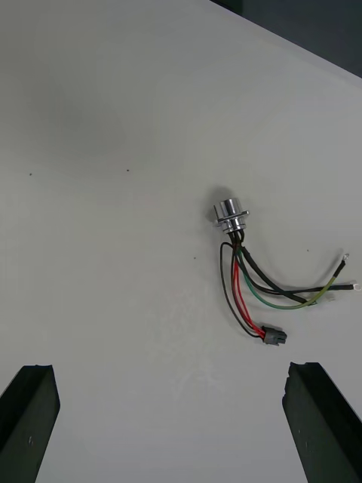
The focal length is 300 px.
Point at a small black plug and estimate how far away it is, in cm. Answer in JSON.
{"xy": [271, 336], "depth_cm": 31.5}
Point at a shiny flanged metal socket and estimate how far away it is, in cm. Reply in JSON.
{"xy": [230, 215], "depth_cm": 29.3}
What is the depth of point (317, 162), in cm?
30.2
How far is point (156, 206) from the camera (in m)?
0.294
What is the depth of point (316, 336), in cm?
32.6
